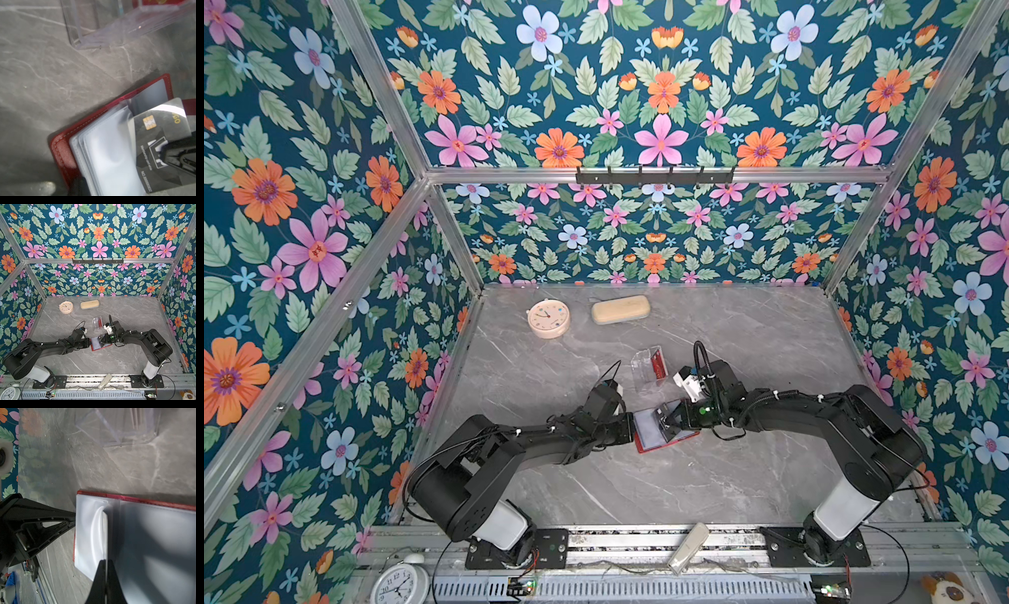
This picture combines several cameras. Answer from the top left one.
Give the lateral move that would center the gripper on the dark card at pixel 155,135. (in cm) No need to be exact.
7 cm to the right.

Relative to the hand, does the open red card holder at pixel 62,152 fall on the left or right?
Left.

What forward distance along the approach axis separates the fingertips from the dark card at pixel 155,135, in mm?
35 mm.

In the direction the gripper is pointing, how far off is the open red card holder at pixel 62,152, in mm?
8 mm.

